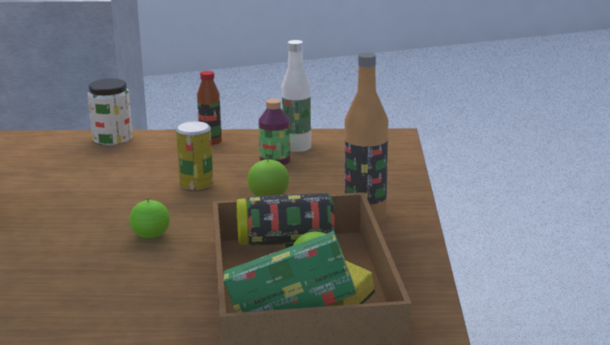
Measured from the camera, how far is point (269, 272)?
1324mm

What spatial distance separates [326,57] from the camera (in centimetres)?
522.7

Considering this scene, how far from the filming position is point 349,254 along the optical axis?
1615 mm

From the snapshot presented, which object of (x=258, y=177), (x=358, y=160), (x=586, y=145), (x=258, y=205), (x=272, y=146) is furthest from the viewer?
(x=586, y=145)

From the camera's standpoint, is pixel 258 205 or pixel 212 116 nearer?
pixel 258 205

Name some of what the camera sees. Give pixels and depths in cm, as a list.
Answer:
- bottle (209, 106): 207.1 cm
- box (292, 277): 132.8 cm

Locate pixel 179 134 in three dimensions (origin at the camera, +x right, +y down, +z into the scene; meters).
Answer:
(-0.237, -0.071, 1.837)

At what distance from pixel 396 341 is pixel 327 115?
120.18 inches

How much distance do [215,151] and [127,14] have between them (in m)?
1.169

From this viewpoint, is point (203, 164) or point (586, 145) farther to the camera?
point (586, 145)

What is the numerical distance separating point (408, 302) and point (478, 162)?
2.550 meters

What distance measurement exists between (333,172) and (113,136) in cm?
49.9

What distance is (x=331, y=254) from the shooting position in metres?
1.321

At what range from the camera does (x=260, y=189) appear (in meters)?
1.799

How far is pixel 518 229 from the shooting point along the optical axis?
325.6 cm

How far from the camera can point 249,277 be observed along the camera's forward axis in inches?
52.13

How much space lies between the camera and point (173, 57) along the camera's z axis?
4.967 metres

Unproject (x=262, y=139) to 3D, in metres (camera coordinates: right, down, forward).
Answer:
(-0.085, -0.066, 1.974)
